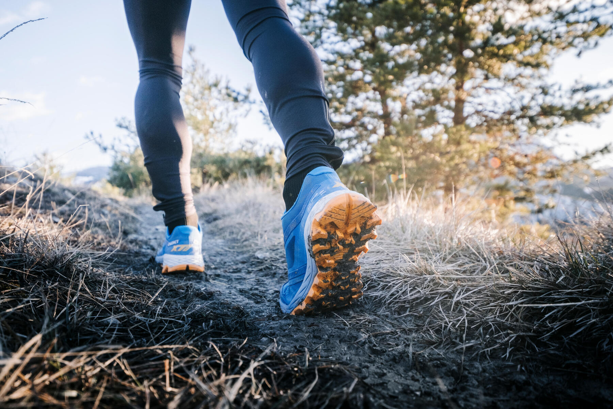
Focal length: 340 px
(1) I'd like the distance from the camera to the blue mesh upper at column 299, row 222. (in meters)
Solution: 0.493 m or so.
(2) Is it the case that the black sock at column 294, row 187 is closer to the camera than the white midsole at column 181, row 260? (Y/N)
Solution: Y
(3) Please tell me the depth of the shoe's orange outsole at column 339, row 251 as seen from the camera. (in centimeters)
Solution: Its depth is about 44.9 cm.
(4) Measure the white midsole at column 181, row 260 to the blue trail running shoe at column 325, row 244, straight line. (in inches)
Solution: It comes to 13.6 in.
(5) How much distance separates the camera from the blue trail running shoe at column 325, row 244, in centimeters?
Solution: It's 43.9 cm away.
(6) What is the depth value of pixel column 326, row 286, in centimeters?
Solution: 46.3 cm, roughly.
